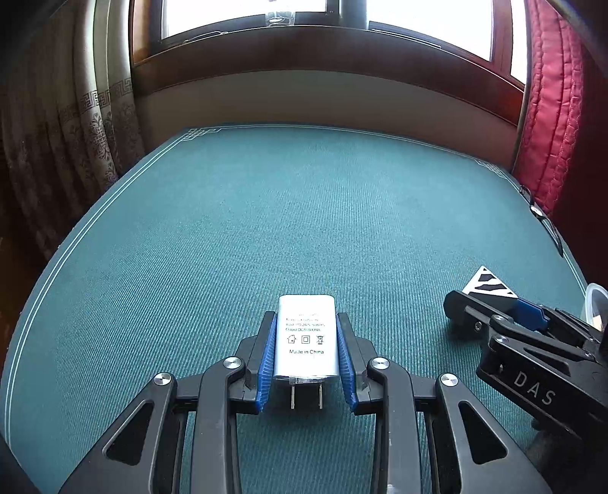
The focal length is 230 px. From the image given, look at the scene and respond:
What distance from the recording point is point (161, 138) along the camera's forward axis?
502 mm

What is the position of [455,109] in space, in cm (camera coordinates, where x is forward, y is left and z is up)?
(36.7, -34.6, 33.7)

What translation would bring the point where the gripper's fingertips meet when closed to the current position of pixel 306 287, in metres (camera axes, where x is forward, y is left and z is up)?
(0.028, -0.002, 0.014)

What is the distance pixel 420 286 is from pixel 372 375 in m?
0.110

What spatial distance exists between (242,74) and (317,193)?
0.402 metres

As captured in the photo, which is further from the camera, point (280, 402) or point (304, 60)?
point (304, 60)

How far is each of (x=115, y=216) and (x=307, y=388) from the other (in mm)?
283

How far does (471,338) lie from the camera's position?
128mm

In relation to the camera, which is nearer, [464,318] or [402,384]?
[402,384]

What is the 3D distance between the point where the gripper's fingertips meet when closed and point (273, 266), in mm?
53

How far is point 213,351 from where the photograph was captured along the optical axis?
0.407 ft

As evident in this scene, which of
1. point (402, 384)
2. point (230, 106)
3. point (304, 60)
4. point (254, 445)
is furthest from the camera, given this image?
point (230, 106)

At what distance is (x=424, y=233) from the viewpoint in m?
0.202

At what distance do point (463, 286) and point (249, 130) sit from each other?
0.427m

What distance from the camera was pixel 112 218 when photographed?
0.695 ft

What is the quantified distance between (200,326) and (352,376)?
0.343 feet

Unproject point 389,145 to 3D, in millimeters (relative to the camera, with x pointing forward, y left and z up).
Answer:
(359, -152, 198)

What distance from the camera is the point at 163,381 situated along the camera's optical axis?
6.0cm

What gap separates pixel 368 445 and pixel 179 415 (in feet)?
0.306

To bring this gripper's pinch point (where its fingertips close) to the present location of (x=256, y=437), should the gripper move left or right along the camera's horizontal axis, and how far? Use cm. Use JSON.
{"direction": "left", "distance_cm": 2.4}

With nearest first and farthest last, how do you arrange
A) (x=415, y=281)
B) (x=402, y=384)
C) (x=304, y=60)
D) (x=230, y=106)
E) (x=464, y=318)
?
(x=402, y=384) → (x=464, y=318) → (x=415, y=281) → (x=304, y=60) → (x=230, y=106)

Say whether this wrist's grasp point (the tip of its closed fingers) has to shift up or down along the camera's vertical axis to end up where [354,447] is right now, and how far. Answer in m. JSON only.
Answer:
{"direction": "down", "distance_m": 0.064}

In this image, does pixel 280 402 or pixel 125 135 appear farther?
pixel 125 135

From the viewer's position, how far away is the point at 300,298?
4.52 inches

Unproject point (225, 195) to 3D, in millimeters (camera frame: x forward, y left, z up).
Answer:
(234, 84, 66)

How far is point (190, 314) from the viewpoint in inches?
5.51

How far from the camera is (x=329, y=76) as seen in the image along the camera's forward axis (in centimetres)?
38.0
